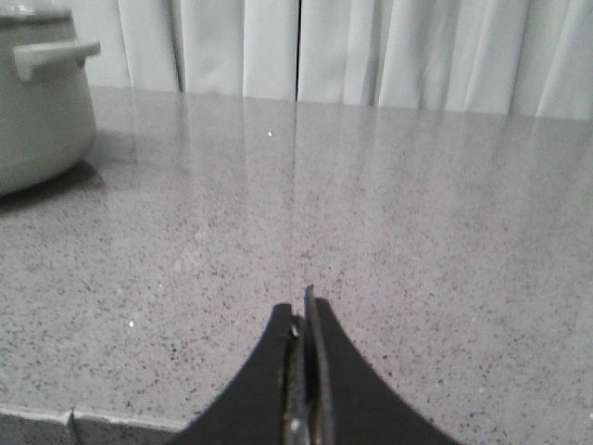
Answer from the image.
The direct distance between the point at (x=31, y=71) and the pot handle @ (x=50, y=57) works out to 0.02 meters.
The z-distance from the camera to the pot handle @ (x=50, y=57) is 0.34 meters.
Along the camera's viewing axis, the point at (x=31, y=71) is 0.34 meters out.
Along the optical axis, the point at (x=535, y=199) is offset behind the point at (x=123, y=298) by 0.16 meters.
The picture puts the point at (x=68, y=314) at a depth of 0.25 meters.
Looking through the camera, the point at (x=132, y=371) is about 0.22 meters away.
